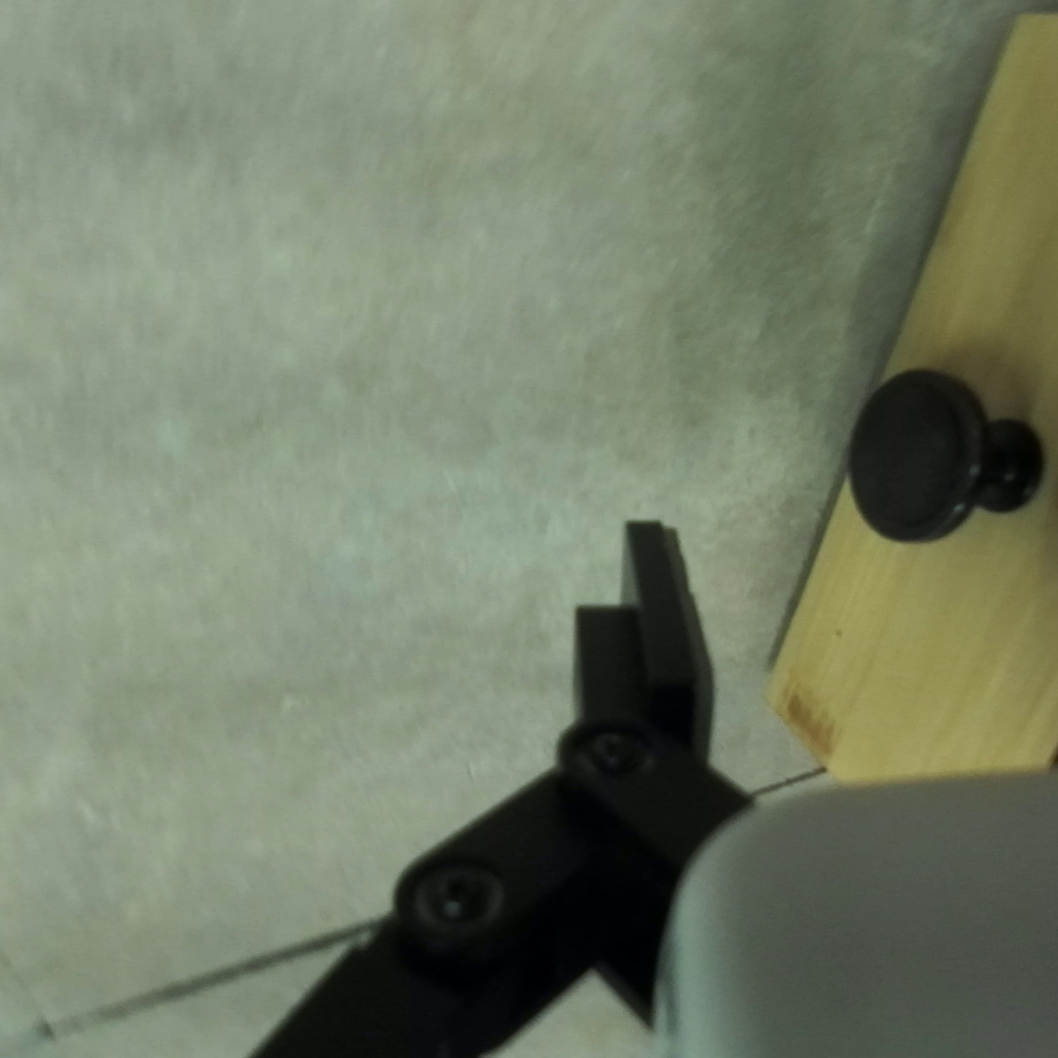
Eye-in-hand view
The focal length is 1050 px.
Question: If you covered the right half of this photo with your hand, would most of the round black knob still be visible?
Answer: No

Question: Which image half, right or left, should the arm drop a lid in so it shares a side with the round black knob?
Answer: Right

